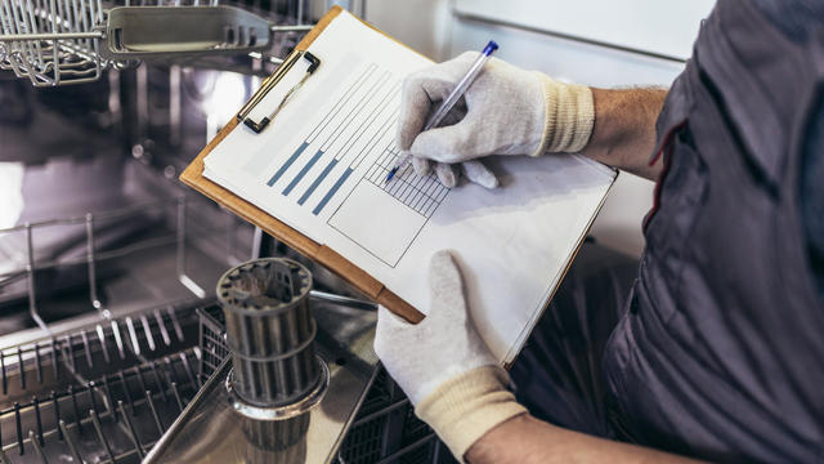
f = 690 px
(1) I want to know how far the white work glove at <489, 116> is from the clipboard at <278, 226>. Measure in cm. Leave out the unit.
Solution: 19.9
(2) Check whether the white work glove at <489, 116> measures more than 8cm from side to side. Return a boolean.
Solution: true
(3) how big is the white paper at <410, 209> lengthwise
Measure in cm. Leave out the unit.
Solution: 28.6
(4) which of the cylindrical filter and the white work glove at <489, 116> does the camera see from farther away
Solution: white work glove
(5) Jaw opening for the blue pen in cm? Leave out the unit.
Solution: 0.8
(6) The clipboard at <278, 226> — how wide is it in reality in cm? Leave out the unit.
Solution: 21.7
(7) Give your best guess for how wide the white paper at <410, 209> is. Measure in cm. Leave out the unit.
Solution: 18.2
